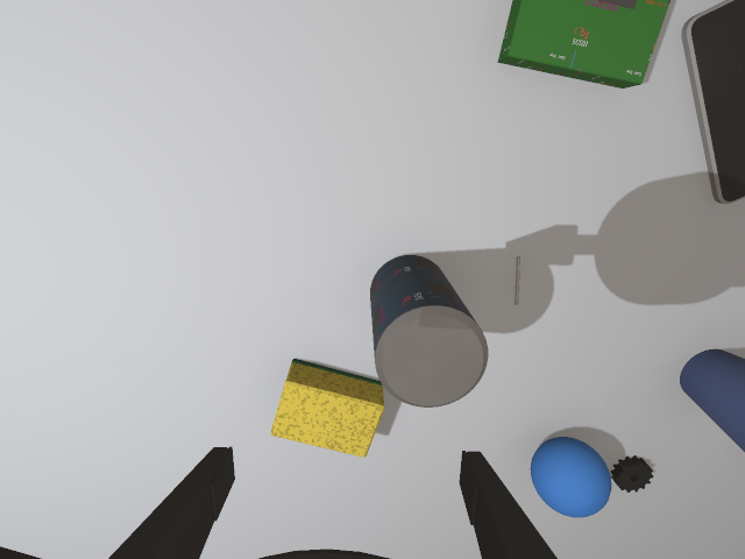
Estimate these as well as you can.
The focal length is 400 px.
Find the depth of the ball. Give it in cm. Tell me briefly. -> Approximately 34.3 cm.
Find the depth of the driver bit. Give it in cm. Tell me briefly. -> Approximately 34.3 cm.
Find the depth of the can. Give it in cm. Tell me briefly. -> Approximately 22.4 cm.
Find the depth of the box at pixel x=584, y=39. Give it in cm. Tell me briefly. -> Approximately 27.0 cm.
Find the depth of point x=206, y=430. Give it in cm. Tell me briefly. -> Approximately 38.3 cm.
